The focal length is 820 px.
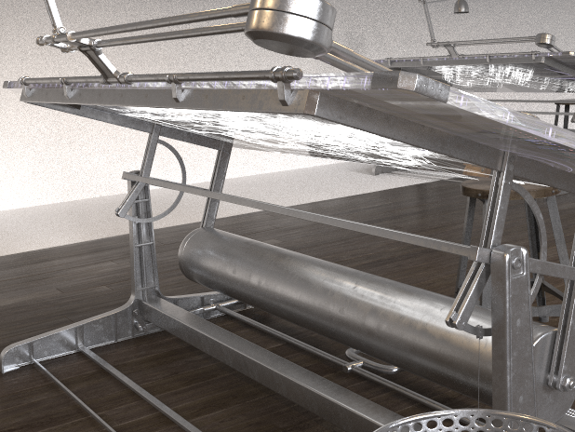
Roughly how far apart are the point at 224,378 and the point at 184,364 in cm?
20

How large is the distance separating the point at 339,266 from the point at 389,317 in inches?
13.6

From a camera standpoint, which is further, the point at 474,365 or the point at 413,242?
the point at 474,365

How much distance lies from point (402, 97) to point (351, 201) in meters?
4.27

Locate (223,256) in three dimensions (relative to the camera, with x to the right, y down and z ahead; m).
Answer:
(-0.20, 0.13, 2.69)

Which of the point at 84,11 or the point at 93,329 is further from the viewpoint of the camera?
the point at 84,11

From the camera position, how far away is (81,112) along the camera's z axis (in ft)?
8.91

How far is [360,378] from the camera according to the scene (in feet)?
8.10

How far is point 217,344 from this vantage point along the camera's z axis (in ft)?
8.13

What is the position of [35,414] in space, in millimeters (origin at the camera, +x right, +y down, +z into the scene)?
(-684, 537, 2409)

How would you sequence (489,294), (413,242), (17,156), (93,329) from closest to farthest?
1. (413,242)
2. (489,294)
3. (93,329)
4. (17,156)

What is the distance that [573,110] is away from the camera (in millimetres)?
9132

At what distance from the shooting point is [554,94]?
892cm

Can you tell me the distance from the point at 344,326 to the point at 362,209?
9.80 ft

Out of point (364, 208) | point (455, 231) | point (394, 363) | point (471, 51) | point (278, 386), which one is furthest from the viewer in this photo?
point (471, 51)

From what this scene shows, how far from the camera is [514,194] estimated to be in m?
2.42

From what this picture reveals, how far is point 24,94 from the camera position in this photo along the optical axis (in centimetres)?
254

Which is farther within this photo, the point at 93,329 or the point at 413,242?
the point at 93,329

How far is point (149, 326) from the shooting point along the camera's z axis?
2.97 meters

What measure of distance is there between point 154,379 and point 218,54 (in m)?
4.45

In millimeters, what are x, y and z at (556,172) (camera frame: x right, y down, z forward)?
(532, -83, 1594)

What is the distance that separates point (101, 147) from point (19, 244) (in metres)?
1.65

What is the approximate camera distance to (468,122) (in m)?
1.25
